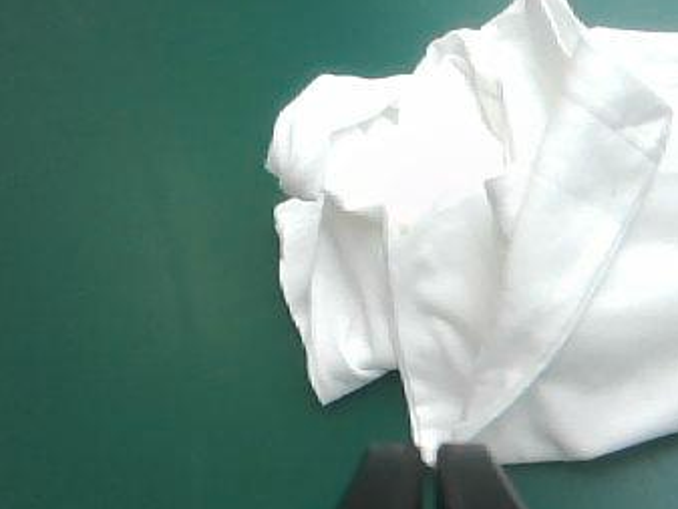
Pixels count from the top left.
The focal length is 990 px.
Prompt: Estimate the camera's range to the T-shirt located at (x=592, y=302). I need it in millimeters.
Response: 404

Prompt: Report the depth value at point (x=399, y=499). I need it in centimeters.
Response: 10.0

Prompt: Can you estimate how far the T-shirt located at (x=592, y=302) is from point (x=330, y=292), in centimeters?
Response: 12.1

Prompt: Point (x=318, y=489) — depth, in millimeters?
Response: 449

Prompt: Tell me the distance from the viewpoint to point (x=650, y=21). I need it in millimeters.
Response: 484

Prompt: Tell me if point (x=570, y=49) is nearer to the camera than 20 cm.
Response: No.

